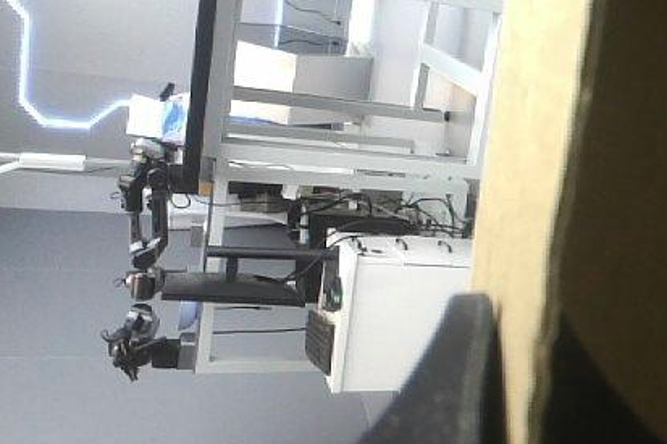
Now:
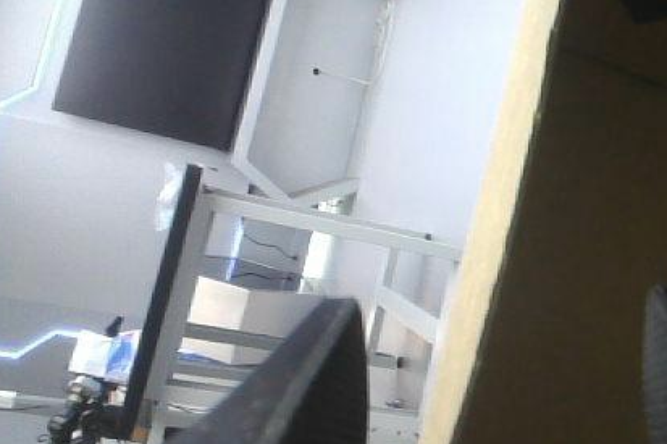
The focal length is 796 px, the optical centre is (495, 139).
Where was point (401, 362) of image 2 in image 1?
[448, 116]
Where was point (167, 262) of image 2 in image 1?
[202, 24]
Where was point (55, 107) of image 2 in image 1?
out of view
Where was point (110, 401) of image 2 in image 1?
[173, 160]
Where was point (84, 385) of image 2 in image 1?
[145, 146]
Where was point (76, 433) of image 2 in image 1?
[147, 190]
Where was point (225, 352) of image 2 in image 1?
[280, 113]
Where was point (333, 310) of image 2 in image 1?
on the gripper
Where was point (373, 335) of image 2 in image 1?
[419, 91]
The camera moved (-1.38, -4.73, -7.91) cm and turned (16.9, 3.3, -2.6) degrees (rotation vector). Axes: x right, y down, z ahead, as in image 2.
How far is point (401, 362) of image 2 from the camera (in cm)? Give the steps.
In image 1: (448, 116)
Lens distortion: small
With the camera's turn undone = (448, 116) rotated by (-16.9, -3.3, 2.6) degrees = (395, 353)
Parallax in y = 353 - 362 = -9 px, too small to triangulate
Depth by eye: about 341.3 cm
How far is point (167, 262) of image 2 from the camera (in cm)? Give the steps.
In image 1: (202, 24)
Lens distortion: small
With the camera's turn undone = (202, 24) rotated by (-16.9, -3.3, 2.6) degrees = (149, 246)
Parallax in x = 149 - 167 = -18 px
Pixels from centre = 149 - 495 = -346 px
Depth = (focal length * move right - pixels from centre * move ahead) / parallax = (796 * (-1.38) - (-346) * (-7.91)) / (-18) = (-1098.48 - 2736.86) / (-18) = -3835.34 / (-18) = 213.1 cm
